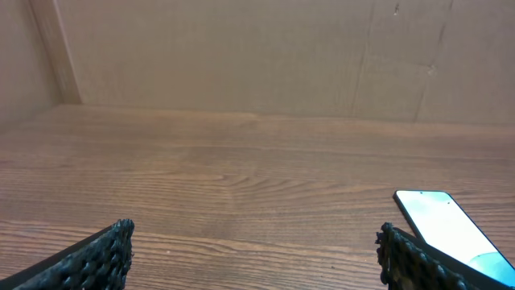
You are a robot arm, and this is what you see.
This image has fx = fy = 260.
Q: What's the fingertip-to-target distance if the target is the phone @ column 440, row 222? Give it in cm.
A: 32.0 centimetres
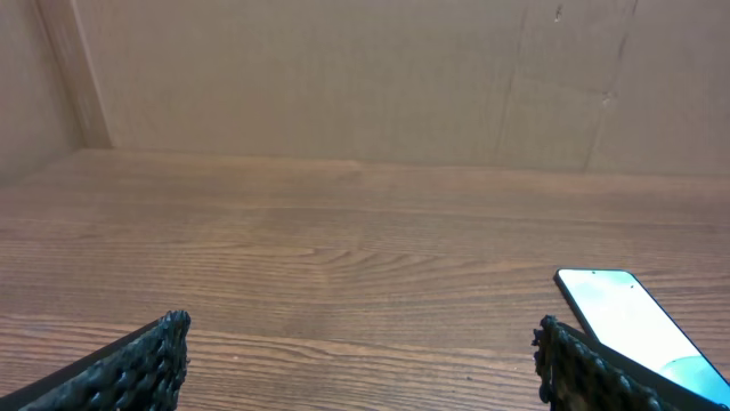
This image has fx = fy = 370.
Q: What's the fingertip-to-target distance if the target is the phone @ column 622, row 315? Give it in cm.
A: 31.9 centimetres
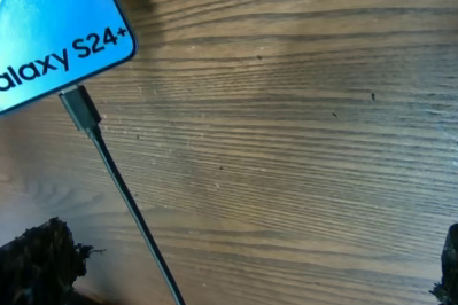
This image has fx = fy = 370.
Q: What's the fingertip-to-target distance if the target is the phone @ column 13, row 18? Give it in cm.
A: 14.0 centimetres
